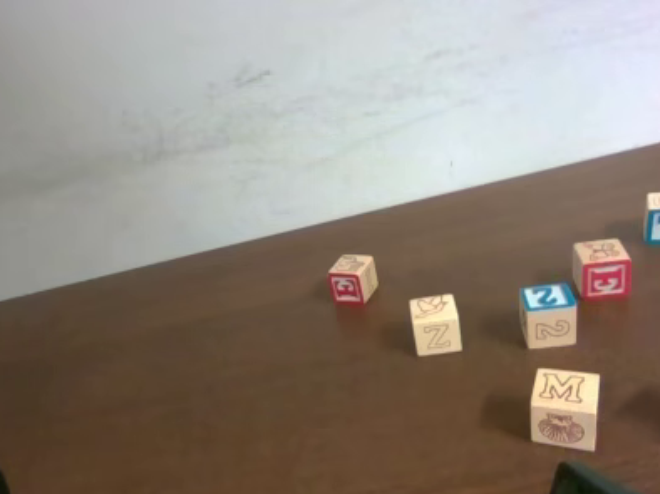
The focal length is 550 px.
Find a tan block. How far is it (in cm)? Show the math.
Position in the image: (563, 402)
Endpoints: (562, 446), (566, 370)
Size in pixels = sqrt((566 - 562)^2 + (446 - 370)^2) = 76 px
Actual size ≈ 4.0 cm
Depth = focal length * actual size / size in pixels = 550 * 4.0 / 76 = 28.9 cm
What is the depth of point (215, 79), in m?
0.541
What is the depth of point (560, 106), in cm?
55.5
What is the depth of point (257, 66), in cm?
53.5
